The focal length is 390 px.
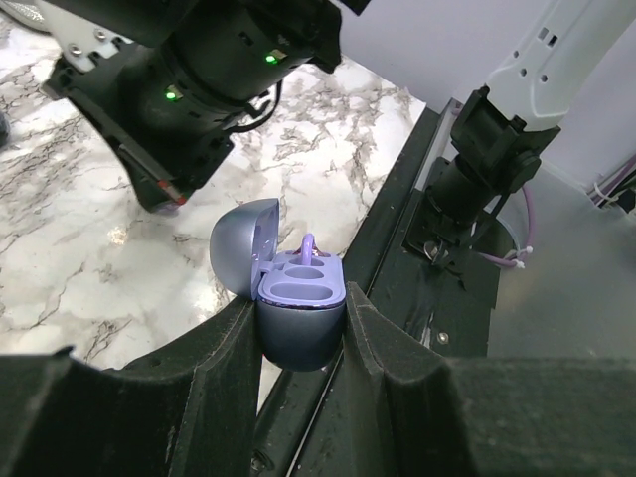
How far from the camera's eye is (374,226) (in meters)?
0.413

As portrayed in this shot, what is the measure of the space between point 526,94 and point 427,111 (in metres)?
0.324

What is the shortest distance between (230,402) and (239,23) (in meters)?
0.142

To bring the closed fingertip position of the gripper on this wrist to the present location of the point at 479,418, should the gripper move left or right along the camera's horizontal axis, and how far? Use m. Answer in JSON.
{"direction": "right", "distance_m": 0.020}

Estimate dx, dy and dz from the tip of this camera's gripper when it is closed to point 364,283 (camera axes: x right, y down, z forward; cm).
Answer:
(4.6, 1.9, 21.0)

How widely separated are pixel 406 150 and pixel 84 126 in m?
0.380

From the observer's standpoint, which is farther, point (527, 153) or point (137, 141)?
point (527, 153)

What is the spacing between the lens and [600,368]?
1.32 inches

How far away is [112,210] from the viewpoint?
30.7 centimetres

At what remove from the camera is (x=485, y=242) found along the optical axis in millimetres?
465

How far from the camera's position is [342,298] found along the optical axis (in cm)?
11.5

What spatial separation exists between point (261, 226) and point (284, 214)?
9.96 inches

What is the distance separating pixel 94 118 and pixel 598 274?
585mm

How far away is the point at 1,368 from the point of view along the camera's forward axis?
3.3 centimetres

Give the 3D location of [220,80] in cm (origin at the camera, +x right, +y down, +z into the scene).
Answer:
(-4.6, -7.5, 17.8)

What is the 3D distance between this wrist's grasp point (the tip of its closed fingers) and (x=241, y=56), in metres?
0.104

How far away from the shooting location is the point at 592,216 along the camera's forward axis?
0.610 m

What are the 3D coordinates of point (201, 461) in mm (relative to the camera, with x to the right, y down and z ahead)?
(-22, 41, 72)

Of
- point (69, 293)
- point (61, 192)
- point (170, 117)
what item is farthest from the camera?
point (61, 192)

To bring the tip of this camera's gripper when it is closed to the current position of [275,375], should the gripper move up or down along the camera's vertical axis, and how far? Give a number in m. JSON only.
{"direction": "down", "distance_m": 0.074}

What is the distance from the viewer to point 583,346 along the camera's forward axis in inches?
16.14

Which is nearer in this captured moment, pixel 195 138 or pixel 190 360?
pixel 190 360

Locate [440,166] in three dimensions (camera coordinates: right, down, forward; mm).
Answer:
(162, -104, 524)

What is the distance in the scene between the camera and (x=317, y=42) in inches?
6.98

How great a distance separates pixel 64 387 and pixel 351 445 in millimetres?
261

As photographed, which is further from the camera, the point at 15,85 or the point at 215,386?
the point at 15,85

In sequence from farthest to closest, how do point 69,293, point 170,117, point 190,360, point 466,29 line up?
point 466,29 > point 69,293 > point 170,117 > point 190,360
